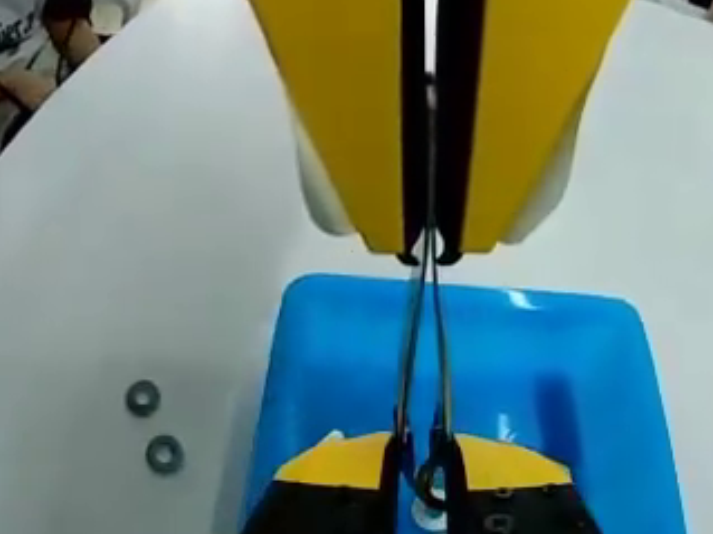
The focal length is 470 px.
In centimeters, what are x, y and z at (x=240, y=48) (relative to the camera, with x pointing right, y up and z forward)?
(-10.3, 17.9, 35.8)

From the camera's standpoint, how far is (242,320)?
7.90 inches

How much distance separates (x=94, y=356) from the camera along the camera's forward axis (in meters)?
0.185

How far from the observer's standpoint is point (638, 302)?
0.684ft

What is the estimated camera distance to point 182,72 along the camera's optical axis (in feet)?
1.088

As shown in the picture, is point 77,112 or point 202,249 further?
point 77,112

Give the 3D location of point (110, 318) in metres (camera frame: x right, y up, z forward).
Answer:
(-0.114, -0.025, 0.197)

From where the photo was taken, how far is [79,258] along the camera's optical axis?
21.7cm

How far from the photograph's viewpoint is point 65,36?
63.2cm

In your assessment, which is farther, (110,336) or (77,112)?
(77,112)

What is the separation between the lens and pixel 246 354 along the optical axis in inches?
7.50

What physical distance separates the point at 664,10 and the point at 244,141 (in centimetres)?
70.3

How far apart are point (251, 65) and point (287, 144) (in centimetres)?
11.0

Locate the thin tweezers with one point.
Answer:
(419, 280)

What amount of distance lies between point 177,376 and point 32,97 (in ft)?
2.257

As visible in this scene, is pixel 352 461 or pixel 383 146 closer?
pixel 383 146

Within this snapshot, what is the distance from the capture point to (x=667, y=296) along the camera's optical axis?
8.31 inches

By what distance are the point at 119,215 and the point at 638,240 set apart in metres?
0.291
